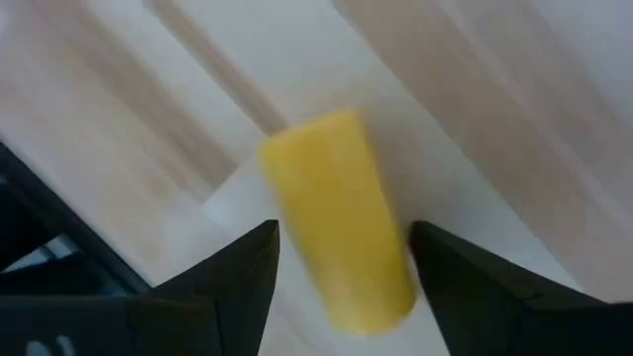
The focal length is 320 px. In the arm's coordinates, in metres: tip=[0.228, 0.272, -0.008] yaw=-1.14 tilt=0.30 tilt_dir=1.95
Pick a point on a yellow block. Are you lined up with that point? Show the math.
Yellow block: pixel (319, 164)
Where the gripper would land: (352, 235)
Gap right in the image ≈ -0.007 m
Gap up in the image ≈ 0.028 m
Image right, in the arm's axes = (cos(yaw), sin(yaw)) = (cos(-1.14), sin(-1.14)) = (0.418, -0.909)
Image up, in the arm's axes = (-sin(yaw), cos(yaw)) = (0.909, 0.418)
Move = gap right * image right + gap up * image up = -0.007 * (0.418, -0.909) + 0.028 * (0.909, 0.418) = (0.023, 0.018) m
New position = tip + move = (0.228, 0.272) + (0.023, 0.018) = (0.251, 0.290) m
Distance to move = sqrt(0.023^2 + 0.018^2) = 0.029 m
Lined up (within 0.02 m)? 0.029 >= 0.02, so no
